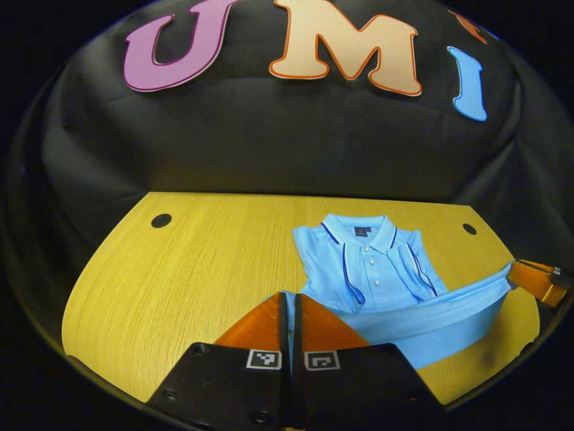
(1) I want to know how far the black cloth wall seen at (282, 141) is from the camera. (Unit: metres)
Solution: 0.404 m
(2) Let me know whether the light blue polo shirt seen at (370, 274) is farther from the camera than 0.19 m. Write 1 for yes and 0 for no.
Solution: 1
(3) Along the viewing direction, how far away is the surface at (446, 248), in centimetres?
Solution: 34.6 cm
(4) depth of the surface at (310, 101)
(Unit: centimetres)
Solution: 33.7 cm
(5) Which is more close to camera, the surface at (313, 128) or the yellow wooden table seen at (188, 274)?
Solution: the yellow wooden table seen at (188, 274)
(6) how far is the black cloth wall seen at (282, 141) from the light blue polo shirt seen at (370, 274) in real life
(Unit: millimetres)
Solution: 341 mm
